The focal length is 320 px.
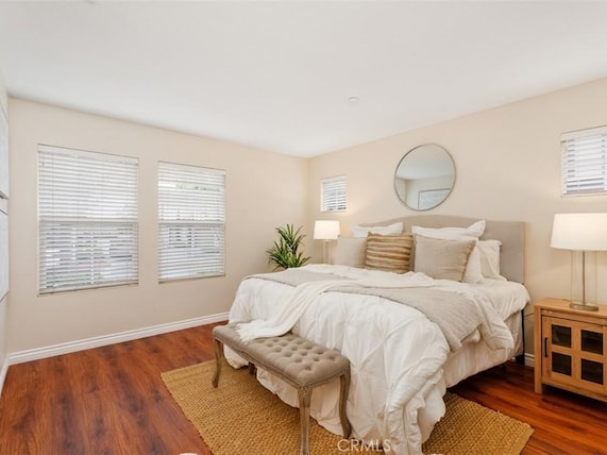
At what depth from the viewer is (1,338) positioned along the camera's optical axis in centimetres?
266

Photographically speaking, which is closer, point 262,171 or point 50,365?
point 50,365

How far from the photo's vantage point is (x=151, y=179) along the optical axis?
388cm

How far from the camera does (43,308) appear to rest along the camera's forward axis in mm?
3226

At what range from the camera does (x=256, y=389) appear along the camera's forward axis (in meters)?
2.47

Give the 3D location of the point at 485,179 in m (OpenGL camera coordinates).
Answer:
(1.84, 0.49, -3.17)

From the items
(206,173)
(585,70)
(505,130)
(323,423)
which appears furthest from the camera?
(206,173)

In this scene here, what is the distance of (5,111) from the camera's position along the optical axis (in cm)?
285

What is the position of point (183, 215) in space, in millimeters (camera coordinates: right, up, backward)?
(-1532, 157, -4169)

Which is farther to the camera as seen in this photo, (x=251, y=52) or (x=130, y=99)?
(x=130, y=99)

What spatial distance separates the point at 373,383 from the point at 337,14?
2.11 metres

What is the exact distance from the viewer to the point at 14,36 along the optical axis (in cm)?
214

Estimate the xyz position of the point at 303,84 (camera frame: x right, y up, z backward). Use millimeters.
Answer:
(4, 1212, -2719)

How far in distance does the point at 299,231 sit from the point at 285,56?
3.30m

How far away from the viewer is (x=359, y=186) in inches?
178

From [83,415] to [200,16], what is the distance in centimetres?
266

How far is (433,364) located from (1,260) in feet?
9.63

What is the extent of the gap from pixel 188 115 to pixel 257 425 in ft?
9.84

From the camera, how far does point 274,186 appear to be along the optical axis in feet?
16.6

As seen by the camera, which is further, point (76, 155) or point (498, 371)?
point (76, 155)

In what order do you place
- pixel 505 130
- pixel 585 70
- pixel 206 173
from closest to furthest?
pixel 585 70 < pixel 505 130 < pixel 206 173

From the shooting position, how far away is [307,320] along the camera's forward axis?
2243mm

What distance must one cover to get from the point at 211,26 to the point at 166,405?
8.32 ft
